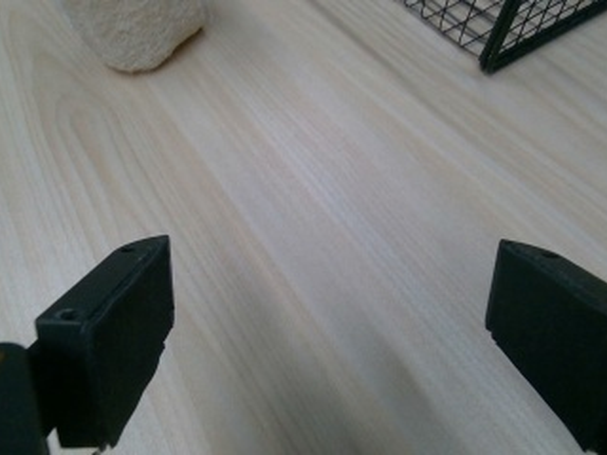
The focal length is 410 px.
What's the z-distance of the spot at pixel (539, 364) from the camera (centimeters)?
Looks like 8.1 centimeters.
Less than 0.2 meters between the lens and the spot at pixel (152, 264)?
Yep.
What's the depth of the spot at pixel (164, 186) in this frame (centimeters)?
The camera is 16.9 centimeters from the spot at pixel (164, 186).
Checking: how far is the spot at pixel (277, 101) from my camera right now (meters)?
The depth is 0.190 meters.
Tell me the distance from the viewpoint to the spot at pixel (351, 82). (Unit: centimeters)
Around 19.5 centimeters.
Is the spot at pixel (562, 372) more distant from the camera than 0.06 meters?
Yep.
